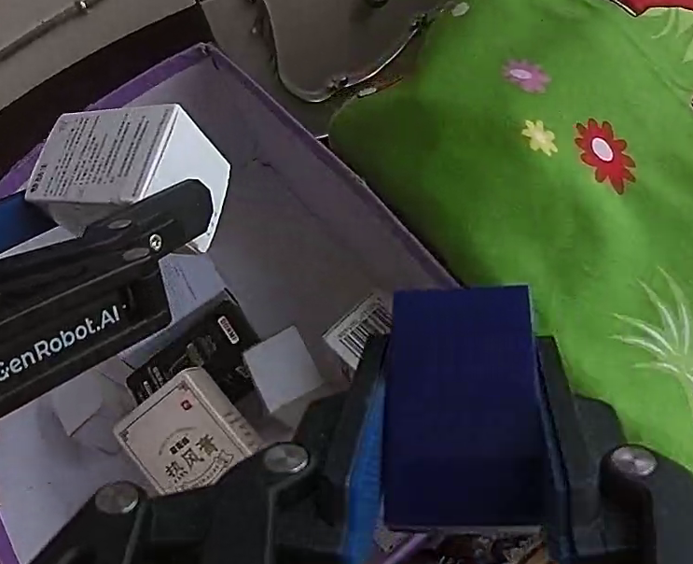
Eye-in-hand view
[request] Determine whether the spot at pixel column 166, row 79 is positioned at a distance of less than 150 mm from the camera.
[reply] no
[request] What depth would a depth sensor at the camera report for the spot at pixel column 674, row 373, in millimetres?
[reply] ~182 mm
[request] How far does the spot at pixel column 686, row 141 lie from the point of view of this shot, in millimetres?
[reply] ~228 mm
